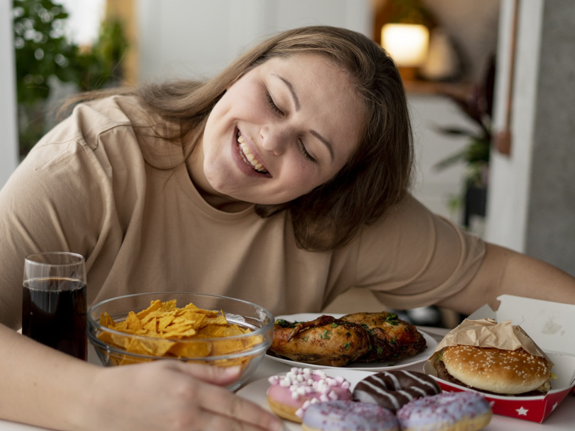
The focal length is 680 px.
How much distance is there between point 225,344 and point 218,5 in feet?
15.5

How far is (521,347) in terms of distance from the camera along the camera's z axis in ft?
3.41

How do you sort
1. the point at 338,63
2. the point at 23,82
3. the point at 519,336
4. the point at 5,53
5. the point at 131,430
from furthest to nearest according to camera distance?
the point at 23,82 → the point at 5,53 → the point at 338,63 → the point at 519,336 → the point at 131,430

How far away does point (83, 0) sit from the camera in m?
5.69

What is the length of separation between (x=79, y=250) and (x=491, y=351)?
729 mm

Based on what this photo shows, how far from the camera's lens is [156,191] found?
138 centimetres

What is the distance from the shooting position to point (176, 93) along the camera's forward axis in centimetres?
155

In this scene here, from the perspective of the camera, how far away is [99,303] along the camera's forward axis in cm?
104

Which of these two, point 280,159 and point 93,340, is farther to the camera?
point 280,159

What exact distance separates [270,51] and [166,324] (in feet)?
2.15

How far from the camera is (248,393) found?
974 millimetres

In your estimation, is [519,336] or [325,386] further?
[519,336]

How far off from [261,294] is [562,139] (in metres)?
1.62

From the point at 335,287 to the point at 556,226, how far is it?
4.59ft

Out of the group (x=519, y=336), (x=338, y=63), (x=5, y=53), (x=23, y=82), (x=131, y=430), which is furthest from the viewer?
(x=23, y=82)

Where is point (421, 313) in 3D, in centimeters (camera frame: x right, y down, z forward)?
(82, 60, 422)

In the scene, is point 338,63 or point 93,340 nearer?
point 93,340

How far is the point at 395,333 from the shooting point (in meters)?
1.16

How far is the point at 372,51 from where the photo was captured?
1392 mm

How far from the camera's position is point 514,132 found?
9.91ft

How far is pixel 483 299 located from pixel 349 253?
1.04ft

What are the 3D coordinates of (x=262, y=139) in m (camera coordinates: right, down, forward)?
(-0.05, -0.14, 1.22)

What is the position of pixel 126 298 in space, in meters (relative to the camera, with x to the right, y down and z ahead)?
(-0.26, 0.13, 1.08)
